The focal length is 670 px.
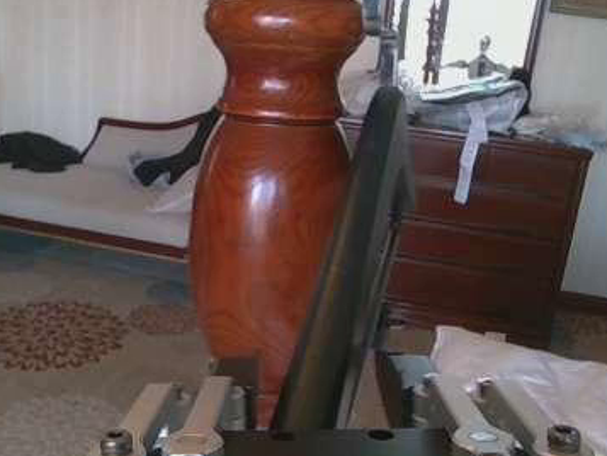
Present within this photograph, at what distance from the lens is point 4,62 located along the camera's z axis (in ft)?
11.93

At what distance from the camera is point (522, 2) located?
3.03m

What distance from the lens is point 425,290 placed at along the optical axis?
3040 mm

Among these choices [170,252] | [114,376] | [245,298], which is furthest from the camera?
[170,252]

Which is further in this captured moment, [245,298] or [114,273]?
[114,273]

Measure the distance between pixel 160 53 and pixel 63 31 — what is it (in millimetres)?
560

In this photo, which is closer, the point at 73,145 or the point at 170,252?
the point at 170,252

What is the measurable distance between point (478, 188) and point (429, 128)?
12.94 inches

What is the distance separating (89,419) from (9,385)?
0.35 m

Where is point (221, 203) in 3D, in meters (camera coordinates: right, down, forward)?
(-0.037, -0.011, 0.302)

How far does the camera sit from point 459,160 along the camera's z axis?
281.6 centimetres

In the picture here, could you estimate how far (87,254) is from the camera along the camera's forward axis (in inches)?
133.23

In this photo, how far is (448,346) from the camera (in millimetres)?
1498

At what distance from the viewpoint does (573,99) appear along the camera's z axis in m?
3.15

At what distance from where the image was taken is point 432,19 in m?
3.12

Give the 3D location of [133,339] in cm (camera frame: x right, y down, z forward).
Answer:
(-67.4, 44.2, 264.5)

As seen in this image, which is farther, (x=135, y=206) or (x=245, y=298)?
(x=135, y=206)

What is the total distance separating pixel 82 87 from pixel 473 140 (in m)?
2.11

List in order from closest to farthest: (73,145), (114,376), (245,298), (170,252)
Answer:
(245,298)
(114,376)
(170,252)
(73,145)

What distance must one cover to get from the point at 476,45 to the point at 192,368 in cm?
193.4

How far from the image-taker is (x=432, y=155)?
2.86 metres

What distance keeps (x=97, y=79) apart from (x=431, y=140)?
184.5cm

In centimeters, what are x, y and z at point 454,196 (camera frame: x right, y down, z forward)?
(64.7, -13.5, 288.9)
